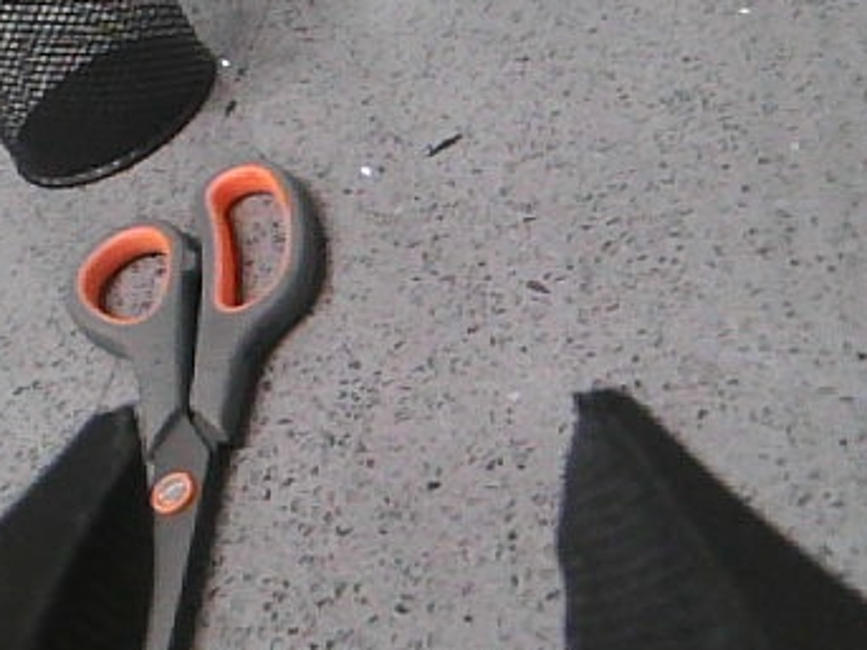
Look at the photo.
Sideways move to line up with the scissors at pixel 183,385, please. Reply in plain English.
Answer:
4.5 centimeters left to line up with the scissors at pixel 183,385.
I need the approach-axis distance from the fingertips to the scissors at pixel 183,385. Reply in plain English.
Answer:
The scissors at pixel 183,385: 18.6 centimeters.
